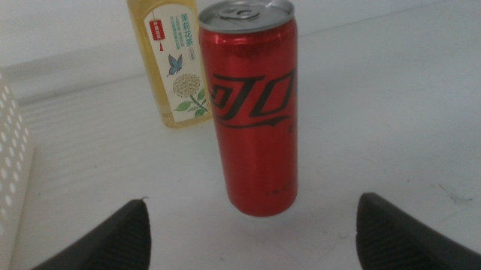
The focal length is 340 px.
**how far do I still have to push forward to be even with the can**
8.6cm

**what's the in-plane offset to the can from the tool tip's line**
right by 0.5cm, up by 1.8cm

